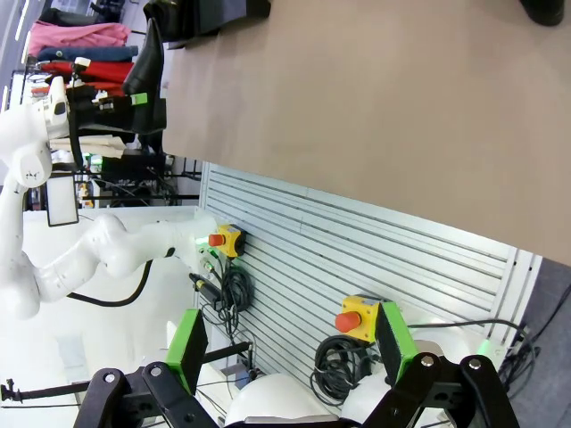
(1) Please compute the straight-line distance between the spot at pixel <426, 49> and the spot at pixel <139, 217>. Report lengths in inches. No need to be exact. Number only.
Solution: 80
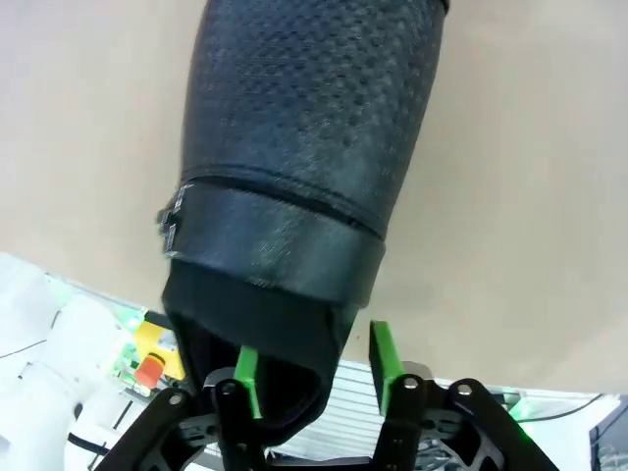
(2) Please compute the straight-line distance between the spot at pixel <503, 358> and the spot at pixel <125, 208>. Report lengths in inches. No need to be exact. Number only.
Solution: 11
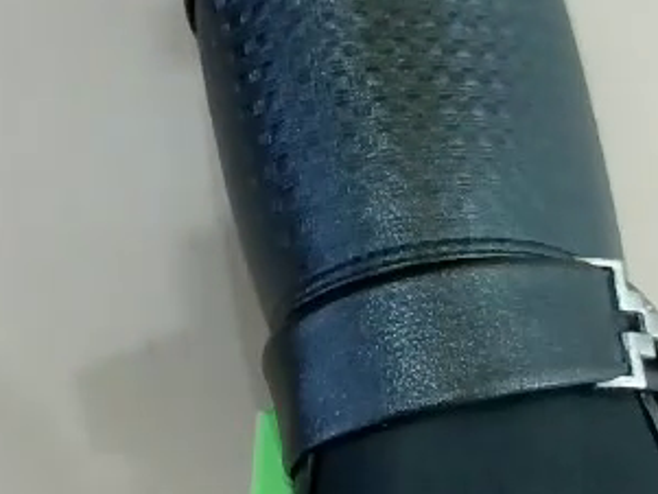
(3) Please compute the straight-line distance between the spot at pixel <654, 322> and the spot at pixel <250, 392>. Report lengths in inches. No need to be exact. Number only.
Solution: 5
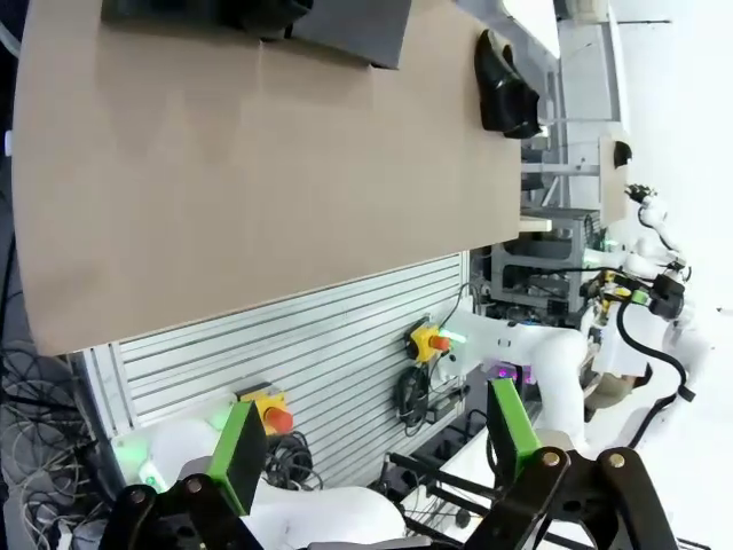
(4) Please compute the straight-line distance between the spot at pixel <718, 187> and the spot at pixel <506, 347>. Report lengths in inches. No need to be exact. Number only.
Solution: 134
